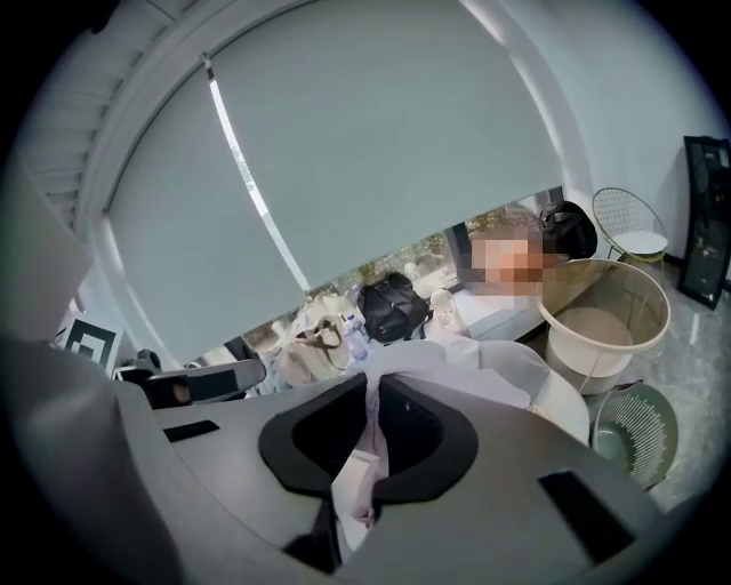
Prompt: How far apart are the point at [327, 369] and the point at [509, 194] in real space, point to point (inches)? No need to be exact.
Response: 51 inches

Prompt: Are the camera and the point at [311, 147] more than 10 inches apart? (Y/N)
Response: Y

Prompt: Estimate depth: the point at [327, 369]. [inches] No need to be exact.
Response: 31 inches

Prompt: is the camera less than 85 inches away from the point at [246, 354]
(Y/N)
Response: Y

Prompt: How far is the point at [432, 176] from me, looking through this camera (inches)? No need to be exact.
Response: 26 inches

Prompt: Using depth, how far is the point at [246, 354] from the point at [432, 176] (inches)? No need to be exact.
Response: 64 inches

Prompt: camera to the point at [318, 374] distance pls
[inches] No need to be exact.
Response: 30 inches

Prompt: Camera-to-point at [509, 194] range (inches)? No need to be exact.
Response: 27 inches

